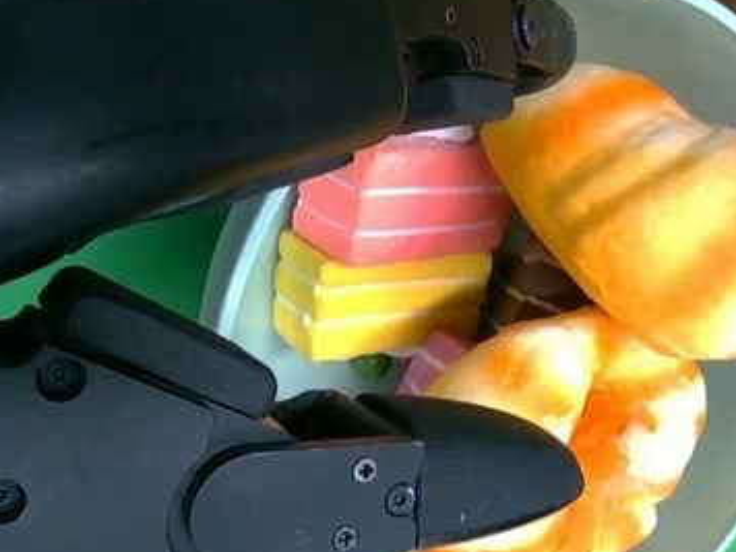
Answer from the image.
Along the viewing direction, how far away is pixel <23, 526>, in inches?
3.9 inches
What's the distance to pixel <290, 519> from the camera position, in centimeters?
11.7 centimeters
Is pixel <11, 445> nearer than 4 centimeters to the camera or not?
no
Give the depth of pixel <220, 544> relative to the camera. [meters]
0.112 meters
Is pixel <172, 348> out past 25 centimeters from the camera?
no
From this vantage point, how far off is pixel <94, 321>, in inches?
4.3 inches
